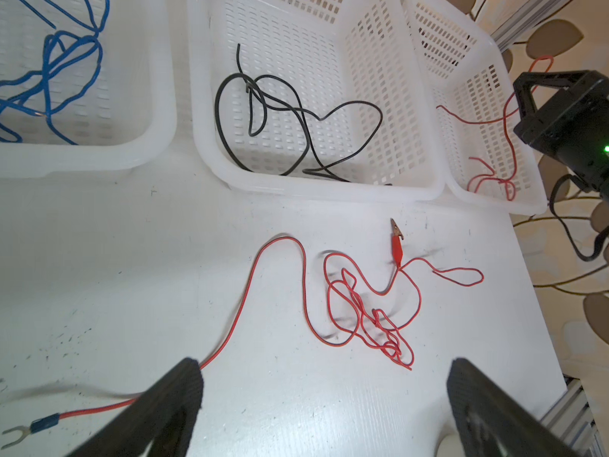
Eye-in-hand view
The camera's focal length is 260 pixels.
- Given the spot at pixel (x=340, y=56) and the spot at pixel (x=162, y=15), return the one farther from the camera. Reply in plain English.
- Looks like the spot at pixel (x=340, y=56).
- closer to camera: the spot at pixel (x=464, y=363) or the spot at pixel (x=403, y=371)? Reply in plain English.
- Looks like the spot at pixel (x=464, y=363).
- Distance between the spot at pixel (x=464, y=363) and the spot at pixel (x=355, y=136) please
Reply in plain English.
- About 34.3 cm apart.
- How far is the spot at pixel (x=355, y=396) from where the picture was taken? Reply in plain English.
- I'd estimate 28.4 cm.
